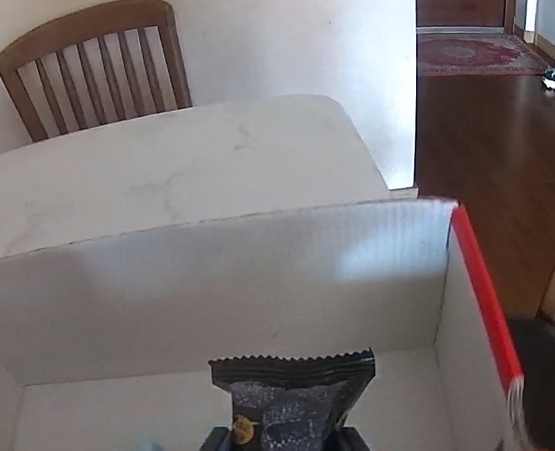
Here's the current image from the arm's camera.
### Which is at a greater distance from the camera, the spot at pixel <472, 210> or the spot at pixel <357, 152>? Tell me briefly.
The spot at pixel <472, 210> is farther.

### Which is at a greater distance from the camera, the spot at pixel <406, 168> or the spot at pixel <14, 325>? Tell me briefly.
The spot at pixel <406, 168> is farther.

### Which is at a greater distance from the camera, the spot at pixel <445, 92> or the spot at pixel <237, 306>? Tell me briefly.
The spot at pixel <445, 92> is farther.

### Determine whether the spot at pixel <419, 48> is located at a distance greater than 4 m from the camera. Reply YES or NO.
NO

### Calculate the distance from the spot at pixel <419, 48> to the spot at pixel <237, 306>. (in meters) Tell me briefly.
My estimate is 2.55 m.

